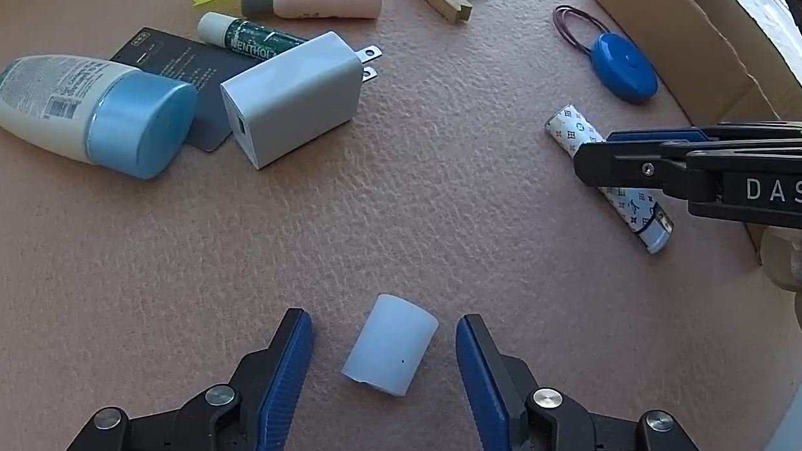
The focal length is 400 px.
(1) Someone wants to drag the small white cylinder @ 387,353 to the dark card @ 159,52. Do they drag it right or left in the picture? Return JSON.
Solution: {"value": "left"}
(2) the move from the box @ 707,73 to the small white cylinder @ 387,353 in camera left/right, up/down, forward/back? [millimetres] Use signs: + is right and down and forward. Return JSON.
Solution: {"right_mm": -206, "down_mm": 133, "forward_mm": -61}
(3) is a 10 mm opening between the fingers wide enough for the small white cylinder @ 387,353? Return JSON.
Solution: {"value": false}
